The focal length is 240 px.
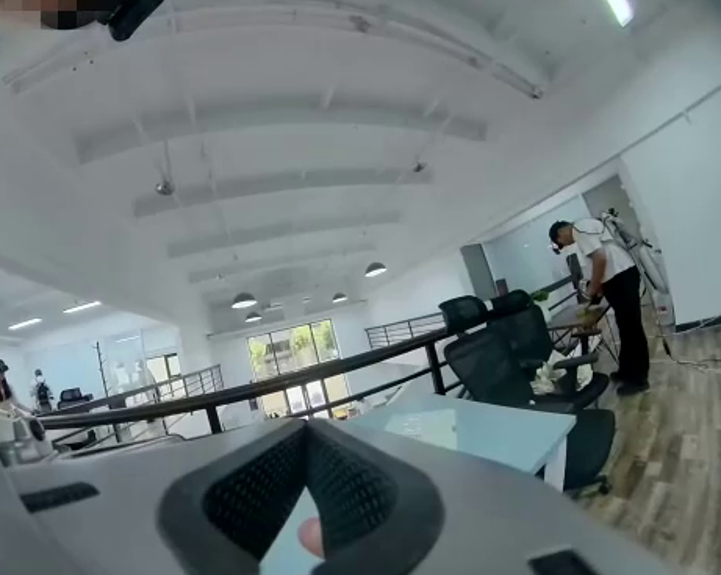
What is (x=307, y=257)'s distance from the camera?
6141 millimetres

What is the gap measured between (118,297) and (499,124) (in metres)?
6.35

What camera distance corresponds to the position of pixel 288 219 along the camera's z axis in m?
4.65

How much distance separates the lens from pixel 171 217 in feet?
9.92

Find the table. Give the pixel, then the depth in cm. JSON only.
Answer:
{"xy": [484, 433], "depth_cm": 66.1}

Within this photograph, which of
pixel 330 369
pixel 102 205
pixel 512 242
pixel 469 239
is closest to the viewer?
pixel 330 369

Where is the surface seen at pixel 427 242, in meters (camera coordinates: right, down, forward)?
(1.571, -1.030, 5.505)

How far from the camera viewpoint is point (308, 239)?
5.53 metres

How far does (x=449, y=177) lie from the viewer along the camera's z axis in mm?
4566

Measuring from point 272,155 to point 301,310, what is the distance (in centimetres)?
493.8

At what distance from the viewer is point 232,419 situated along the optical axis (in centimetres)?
584.4

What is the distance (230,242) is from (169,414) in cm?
406.6

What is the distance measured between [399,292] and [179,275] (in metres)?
5.92

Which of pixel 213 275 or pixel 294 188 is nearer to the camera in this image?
pixel 294 188

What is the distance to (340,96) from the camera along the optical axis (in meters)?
2.35

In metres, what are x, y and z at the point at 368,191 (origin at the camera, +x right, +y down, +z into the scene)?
(0.199, -1.936, 4.649)

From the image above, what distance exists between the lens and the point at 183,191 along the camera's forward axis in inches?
106.42

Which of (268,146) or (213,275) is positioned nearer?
(268,146)
